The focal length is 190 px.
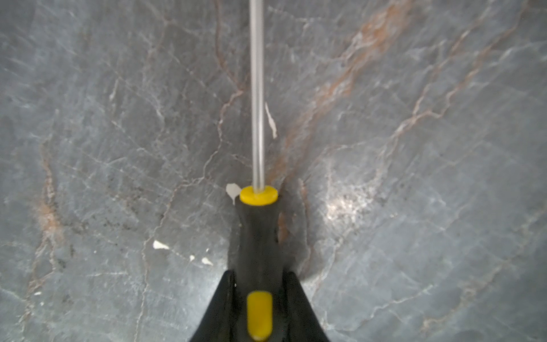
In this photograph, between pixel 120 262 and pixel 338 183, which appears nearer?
pixel 338 183

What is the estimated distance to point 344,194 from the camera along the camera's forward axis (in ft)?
0.263

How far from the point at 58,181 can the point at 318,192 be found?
0.118 m

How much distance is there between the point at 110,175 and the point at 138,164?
15 millimetres

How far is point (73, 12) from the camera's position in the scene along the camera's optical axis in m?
0.068

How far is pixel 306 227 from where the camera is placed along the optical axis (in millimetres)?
86

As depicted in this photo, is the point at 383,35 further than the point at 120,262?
No

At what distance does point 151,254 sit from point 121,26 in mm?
92

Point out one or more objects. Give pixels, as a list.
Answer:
- screwdriver [257,236]

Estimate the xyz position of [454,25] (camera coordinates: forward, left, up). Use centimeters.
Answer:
(6.1, -6.1, 4.3)

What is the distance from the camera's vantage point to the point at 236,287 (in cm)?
8.0

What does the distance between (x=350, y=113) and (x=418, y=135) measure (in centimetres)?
2.7

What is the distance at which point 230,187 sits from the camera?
0.083 meters

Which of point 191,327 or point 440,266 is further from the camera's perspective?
point 191,327

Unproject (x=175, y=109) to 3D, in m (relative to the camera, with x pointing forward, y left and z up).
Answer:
(0.075, 0.034, 0.022)

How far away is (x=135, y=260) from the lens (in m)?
0.098

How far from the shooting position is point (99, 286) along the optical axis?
0.105m

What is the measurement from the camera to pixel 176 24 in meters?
0.067
